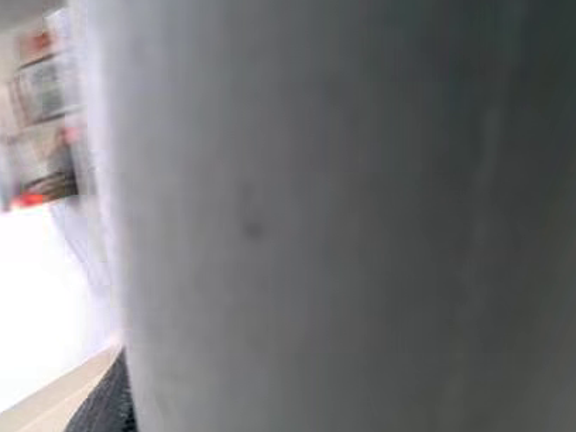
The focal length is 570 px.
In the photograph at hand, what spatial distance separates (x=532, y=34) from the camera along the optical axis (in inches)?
1.65

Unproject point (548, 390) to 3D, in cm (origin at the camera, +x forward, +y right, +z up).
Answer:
(5.3, 2.4, -1.6)

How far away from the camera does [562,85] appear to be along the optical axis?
4.3 cm

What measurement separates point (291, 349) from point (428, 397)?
0.013 m

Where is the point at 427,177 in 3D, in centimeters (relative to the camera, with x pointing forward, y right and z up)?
(4.5, 1.1, 0.3)

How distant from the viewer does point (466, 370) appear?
2.02 inches

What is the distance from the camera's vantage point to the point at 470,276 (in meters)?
0.048

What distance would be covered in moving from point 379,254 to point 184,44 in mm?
23

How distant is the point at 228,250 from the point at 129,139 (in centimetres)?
1.4

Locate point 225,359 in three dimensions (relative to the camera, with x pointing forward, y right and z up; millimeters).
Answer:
(54, -6, -14)

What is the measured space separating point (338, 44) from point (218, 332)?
0.028m

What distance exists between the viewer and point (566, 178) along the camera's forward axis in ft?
0.150

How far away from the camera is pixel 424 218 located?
46 millimetres

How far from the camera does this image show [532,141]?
0.146 feet

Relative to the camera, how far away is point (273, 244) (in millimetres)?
49

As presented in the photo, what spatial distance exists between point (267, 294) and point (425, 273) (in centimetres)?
1.4

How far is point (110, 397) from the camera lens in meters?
0.070
